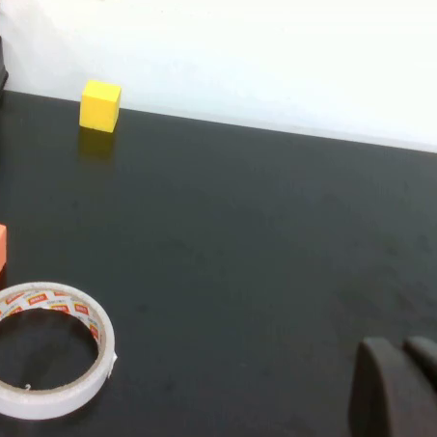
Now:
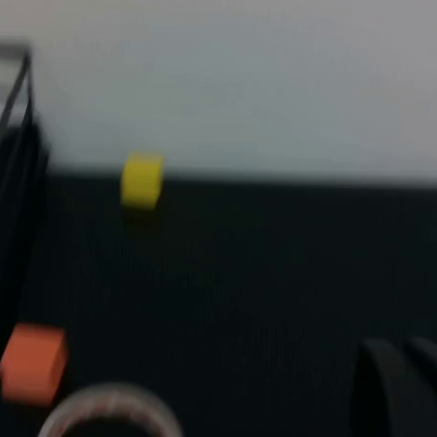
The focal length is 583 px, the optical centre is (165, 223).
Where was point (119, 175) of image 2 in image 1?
[79, 101]
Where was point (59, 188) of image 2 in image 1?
[14, 107]
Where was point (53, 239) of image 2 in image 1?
[4, 151]
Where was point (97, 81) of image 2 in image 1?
[65, 4]
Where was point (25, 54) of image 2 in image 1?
out of view
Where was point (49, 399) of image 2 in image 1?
out of view
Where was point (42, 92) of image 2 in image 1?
[7, 9]
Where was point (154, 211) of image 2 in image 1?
[111, 139]
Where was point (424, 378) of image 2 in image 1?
on the gripper
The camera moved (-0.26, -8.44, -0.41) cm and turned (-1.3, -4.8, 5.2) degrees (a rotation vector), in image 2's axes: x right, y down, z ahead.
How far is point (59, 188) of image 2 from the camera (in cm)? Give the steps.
Same point in image 1: (14, 107)
Lens distortion: small
With the camera's turn undone = (14, 107) rotated by (1.3, 4.8, -5.2) degrees = (54, 107)
Parallax in y = 107 - 188 = -81 px
Pixels from centre = 107 - 223 = -116 px
Depth = (focal length * move down - pixels from centre * move ahead) / parallax = (583 * (-8.44) - (-116) * (-0.41)) / (-81) = (-4920.52 - 47.56) / (-81) = -4968.08 / (-81) = 61.3 cm
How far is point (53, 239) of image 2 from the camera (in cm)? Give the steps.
Same point in image 1: (4, 151)
Lens distortion: small
With the camera's turn undone = (4, 151) rotated by (1.3, 4.8, -5.2) degrees = (49, 152)
Parallax in y = 152 - 239 = -87 px
Pixels from centre = 152 - 223 = -71 px
Depth = (focal length * move down - pixels from centre * move ahead) / parallax = (583 * (-8.44) - (-71) * (-0.41)) / (-87) = (-4920.52 - 29.11) / (-87) = -4949.63 / (-87) = 56.9 cm
